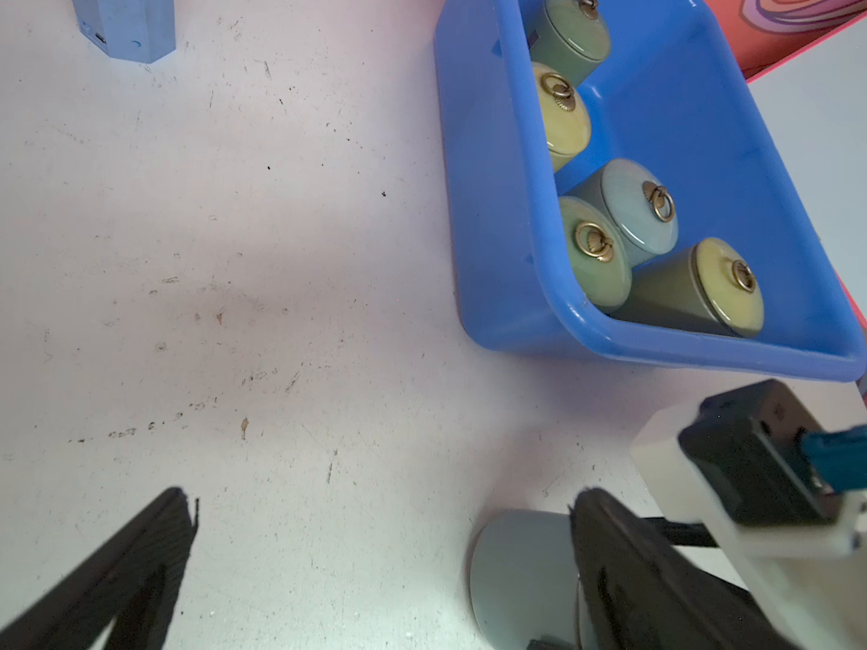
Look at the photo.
<question>Side offset from my fingertips to the green canister near (569, 38)? No need to be exact. Say it as you would aloud.</question>
<answer>seventeen centimetres to the right</answer>
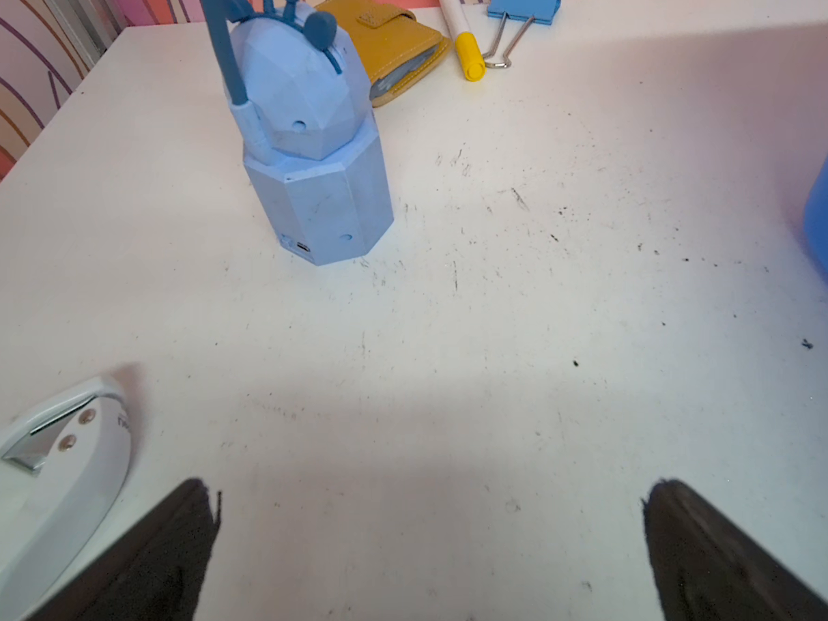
<question>Side offset from my fingertips to the marker near (468, 50)? No need to be exact. Say it as you would aloud.</question>
<answer>three centimetres to the right</answer>
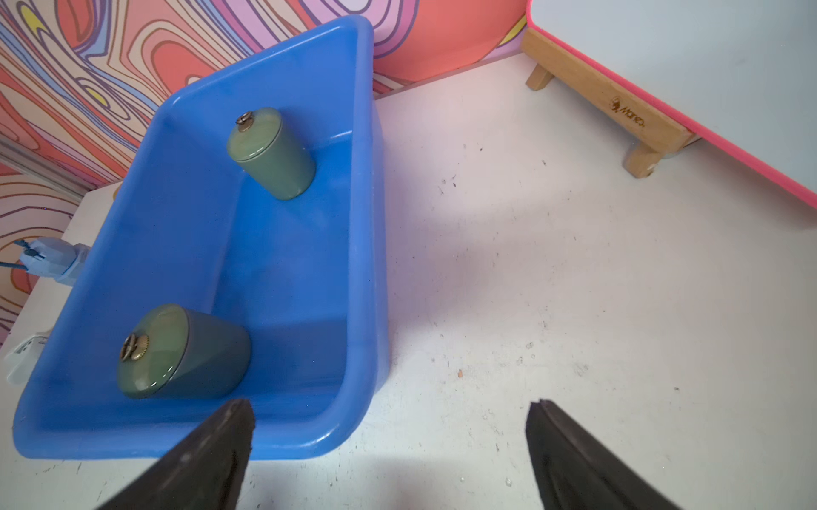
<question>Side offset from my fingertips to the grey-green canister near (265, 147)? No need to be exact. Say it as you would aloud.</question>
<answer>sixteen centimetres to the left</answer>
